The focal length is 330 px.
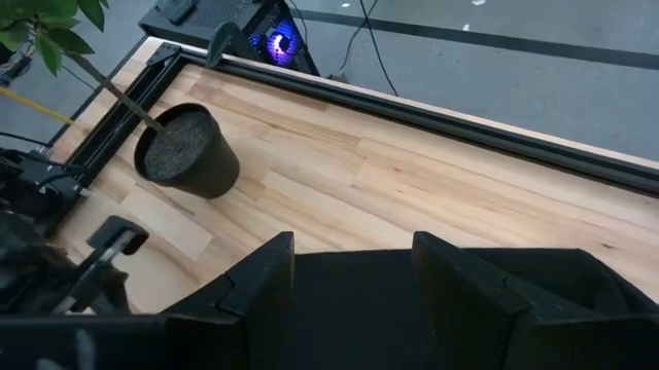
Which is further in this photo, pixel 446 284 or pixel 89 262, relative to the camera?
pixel 89 262

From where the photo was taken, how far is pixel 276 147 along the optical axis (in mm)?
503

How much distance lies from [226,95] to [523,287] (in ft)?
1.962

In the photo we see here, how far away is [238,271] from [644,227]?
40.3cm

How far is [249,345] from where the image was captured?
63 mm

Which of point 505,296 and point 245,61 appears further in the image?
point 245,61

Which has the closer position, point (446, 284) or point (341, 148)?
point (446, 284)

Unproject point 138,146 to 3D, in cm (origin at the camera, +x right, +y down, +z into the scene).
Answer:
(-25.9, -5.6, 45.8)

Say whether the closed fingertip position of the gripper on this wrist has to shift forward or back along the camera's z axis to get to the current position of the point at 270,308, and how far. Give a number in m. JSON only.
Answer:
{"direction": "back", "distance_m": 0.032}

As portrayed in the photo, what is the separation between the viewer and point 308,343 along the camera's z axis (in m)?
0.360

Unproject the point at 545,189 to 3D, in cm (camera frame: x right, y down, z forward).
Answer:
(23.5, 0.3, 35.8)

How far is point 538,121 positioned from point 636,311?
3.946ft

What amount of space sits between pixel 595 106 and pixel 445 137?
3.948 ft

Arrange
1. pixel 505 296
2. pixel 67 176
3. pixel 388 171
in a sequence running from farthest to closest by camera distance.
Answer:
pixel 67 176
pixel 388 171
pixel 505 296

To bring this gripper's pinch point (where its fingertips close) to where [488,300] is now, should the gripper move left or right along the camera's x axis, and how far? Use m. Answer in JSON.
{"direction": "right", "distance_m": 0.022}

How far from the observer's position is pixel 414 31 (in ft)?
5.534

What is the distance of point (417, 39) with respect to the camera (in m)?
1.655

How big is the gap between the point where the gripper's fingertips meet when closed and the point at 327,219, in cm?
31.5

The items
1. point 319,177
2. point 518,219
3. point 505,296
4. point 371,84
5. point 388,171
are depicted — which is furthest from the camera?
point 371,84

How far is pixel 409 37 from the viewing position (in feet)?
5.508

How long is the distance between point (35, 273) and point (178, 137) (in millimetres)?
225

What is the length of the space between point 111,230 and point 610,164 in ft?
1.626

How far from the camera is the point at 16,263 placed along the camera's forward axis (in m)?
0.269

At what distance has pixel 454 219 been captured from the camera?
37.5cm

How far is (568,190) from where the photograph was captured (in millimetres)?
351

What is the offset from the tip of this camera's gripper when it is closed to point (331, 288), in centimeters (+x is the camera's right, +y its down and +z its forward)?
(-0.6, 9.6, 27.1)

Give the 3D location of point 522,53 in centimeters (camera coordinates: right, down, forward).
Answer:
(84.3, -57.7, 143.5)
